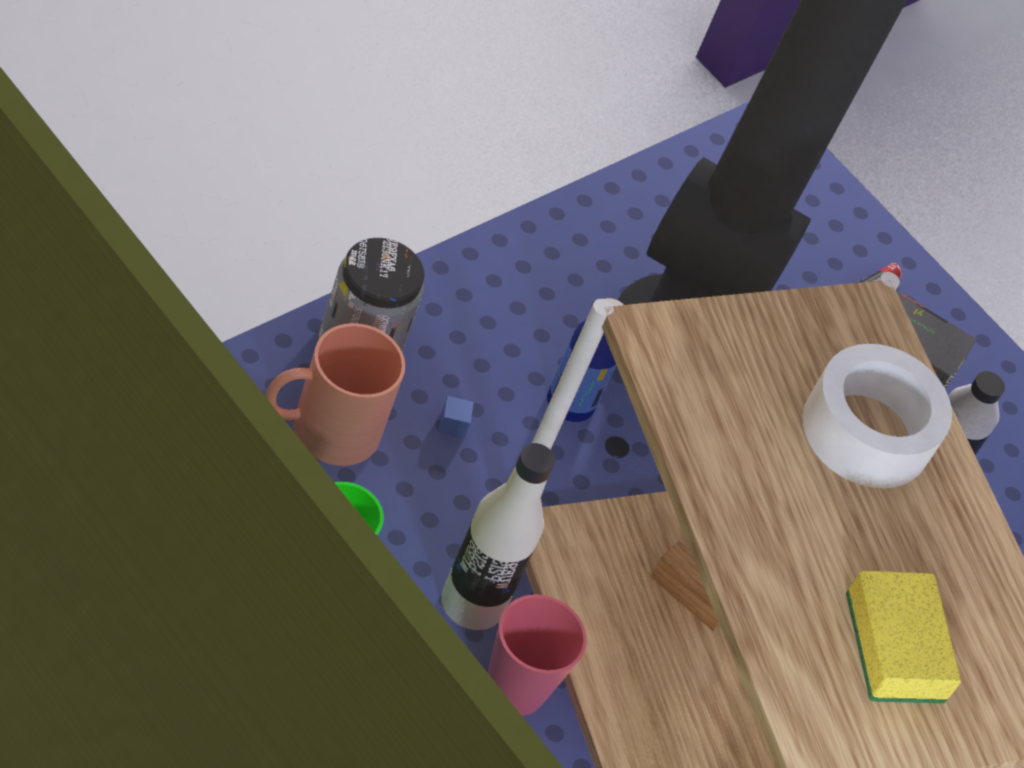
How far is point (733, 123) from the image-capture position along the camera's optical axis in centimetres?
263.2

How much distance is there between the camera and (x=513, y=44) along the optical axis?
3.554m

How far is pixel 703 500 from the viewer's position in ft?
6.206

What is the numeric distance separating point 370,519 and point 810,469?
0.412 metres

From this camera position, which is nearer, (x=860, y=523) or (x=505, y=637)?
(x=860, y=523)

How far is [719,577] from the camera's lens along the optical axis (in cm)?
185.0

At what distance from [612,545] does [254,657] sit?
64.2 cm

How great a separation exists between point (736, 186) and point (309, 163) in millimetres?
1218

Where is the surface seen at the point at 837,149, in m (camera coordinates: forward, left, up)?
(3.593, -0.489, 0.352)

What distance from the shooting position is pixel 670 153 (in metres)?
2.580

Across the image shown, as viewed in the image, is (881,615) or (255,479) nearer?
(255,479)

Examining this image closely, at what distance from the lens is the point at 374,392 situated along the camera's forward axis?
2.249 metres

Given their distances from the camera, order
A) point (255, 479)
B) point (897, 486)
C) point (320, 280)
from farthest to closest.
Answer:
point (320, 280), point (897, 486), point (255, 479)

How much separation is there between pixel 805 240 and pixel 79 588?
1.006 meters

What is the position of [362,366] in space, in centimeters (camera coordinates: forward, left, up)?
(223.5, 14.0, 1.6)

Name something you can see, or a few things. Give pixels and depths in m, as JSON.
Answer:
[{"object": "jar", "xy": [377, 289], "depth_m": 2.206}, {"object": "coin", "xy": [617, 447], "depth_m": 2.319}]

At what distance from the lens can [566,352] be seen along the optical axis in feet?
7.481

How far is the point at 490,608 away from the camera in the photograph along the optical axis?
83.80 inches
